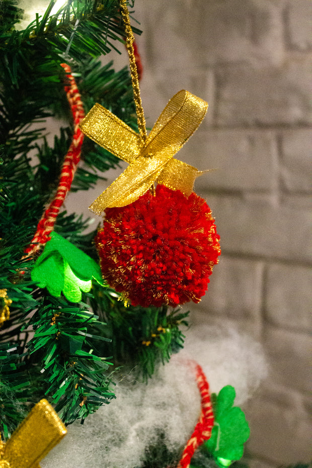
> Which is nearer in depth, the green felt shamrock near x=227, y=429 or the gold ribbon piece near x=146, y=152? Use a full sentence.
From the camera's viewpoint, the closer of the green felt shamrock near x=227, y=429 and the gold ribbon piece near x=146, y=152 is the gold ribbon piece.
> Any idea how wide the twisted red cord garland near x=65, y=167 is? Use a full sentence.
For the twisted red cord garland near x=65, y=167, the width is 7 mm.
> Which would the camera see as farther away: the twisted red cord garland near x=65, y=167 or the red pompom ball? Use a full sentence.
Of the twisted red cord garland near x=65, y=167 and the red pompom ball, the one sitting further away is the twisted red cord garland.
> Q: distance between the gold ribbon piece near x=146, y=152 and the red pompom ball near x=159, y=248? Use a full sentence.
The 3D distance between the gold ribbon piece near x=146, y=152 and the red pompom ball near x=159, y=248 comes to 52 mm.
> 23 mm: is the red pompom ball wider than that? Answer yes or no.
yes
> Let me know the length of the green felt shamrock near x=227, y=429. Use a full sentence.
End to end, the green felt shamrock near x=227, y=429 spans about 50 mm.
